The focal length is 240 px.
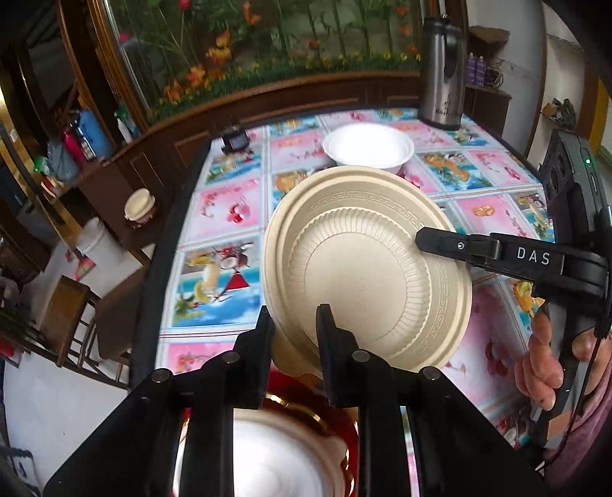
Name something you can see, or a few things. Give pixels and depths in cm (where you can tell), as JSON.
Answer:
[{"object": "patterned tablecloth", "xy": [226, 206], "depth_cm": 39.6}, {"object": "white bowl", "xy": [275, 458]}, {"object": "steel thermos", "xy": [443, 76], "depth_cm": 34.8}, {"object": "beige ribbed plate", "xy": [363, 268], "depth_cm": 16.9}]

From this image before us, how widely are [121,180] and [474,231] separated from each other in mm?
1592

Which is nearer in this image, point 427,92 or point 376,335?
point 376,335

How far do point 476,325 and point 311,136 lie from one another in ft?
1.613

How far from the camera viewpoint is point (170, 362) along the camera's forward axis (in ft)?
0.784

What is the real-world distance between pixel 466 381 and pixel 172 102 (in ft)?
5.138

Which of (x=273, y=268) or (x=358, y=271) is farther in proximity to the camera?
(x=358, y=271)

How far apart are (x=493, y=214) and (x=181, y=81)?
144.3cm

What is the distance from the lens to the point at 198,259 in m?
0.332

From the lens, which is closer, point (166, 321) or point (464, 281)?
point (464, 281)

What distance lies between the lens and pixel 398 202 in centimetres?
16.6

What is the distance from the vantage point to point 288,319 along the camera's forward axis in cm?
11.1

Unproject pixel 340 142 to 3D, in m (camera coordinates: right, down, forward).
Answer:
(0.082, -0.194, 0.385)

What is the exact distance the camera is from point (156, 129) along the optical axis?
1.057 m

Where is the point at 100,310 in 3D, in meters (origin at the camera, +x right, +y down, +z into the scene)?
(-0.753, 0.231, 0.662)

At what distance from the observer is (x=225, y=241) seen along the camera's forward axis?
0.344m

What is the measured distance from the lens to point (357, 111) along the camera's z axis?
1.853 ft

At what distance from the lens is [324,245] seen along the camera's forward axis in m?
0.166
